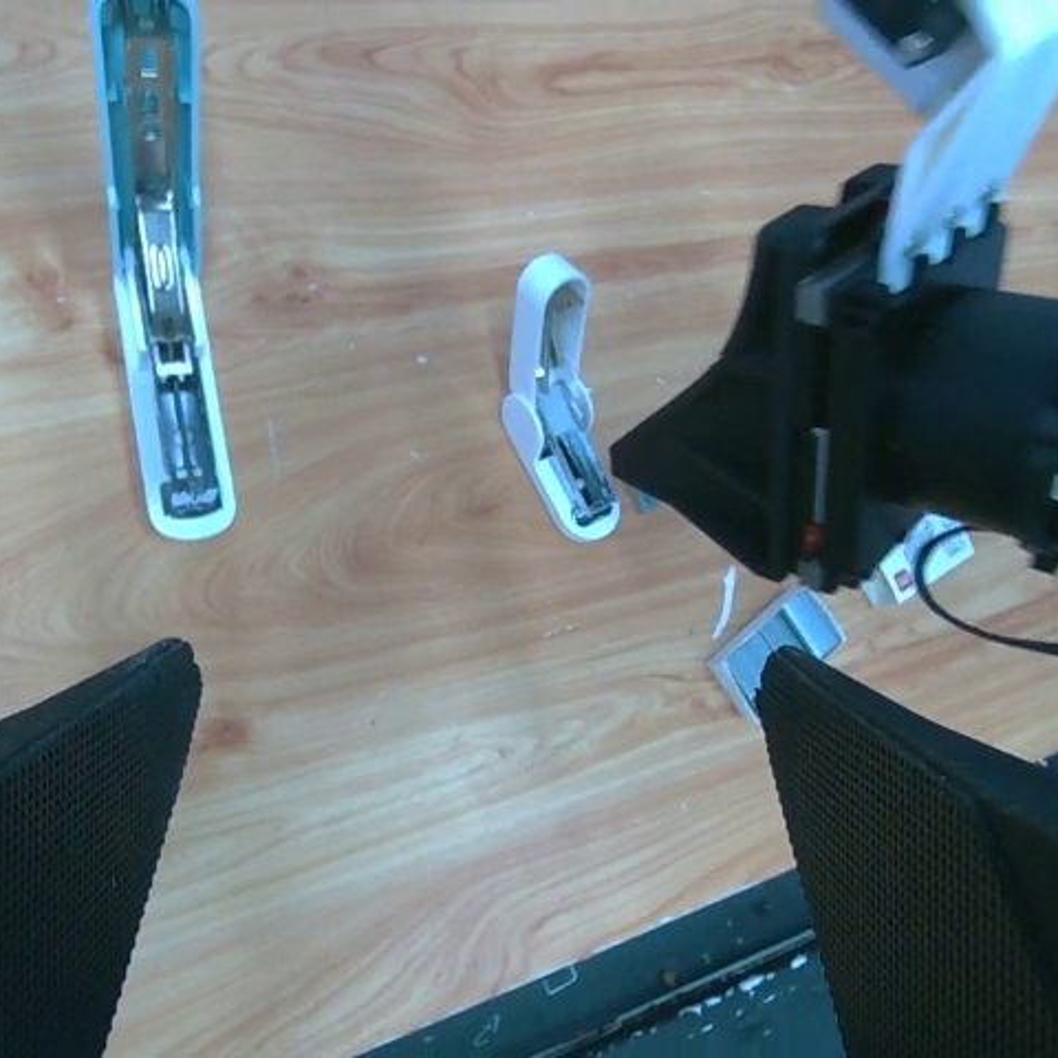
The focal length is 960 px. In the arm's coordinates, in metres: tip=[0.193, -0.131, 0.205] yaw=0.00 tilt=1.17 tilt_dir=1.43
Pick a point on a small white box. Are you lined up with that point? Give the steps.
Small white box: at (946, 560)
Spot straight below the gripper: (298, 735)
Error right in the picture ≈ 0.280 m
Error up in the picture ≈ 0.088 m
Picture right, in the arm's axes = (cos(yaw), sin(yaw)) = (cos(0.00), sin(0.00)) = (1.000, 0.000)
Picture up, in the arm's axes = (-sin(yaw), cos(yaw)) = (0.000, 1.000)
Move = error right × picture right + error up × picture up = 0.280 × (1.000, 0.000) + 0.088 × (0.000, 1.000) = (0.280, 0.088) m
New position = tip + move = (0.193, -0.131) + (0.280, 0.088) = (0.473, -0.043) m
Distance to move = √(0.280² + 0.088²) = 0.294 m
Lined up (within 0.02 m)? 0.294 ≥ 0.02, so no
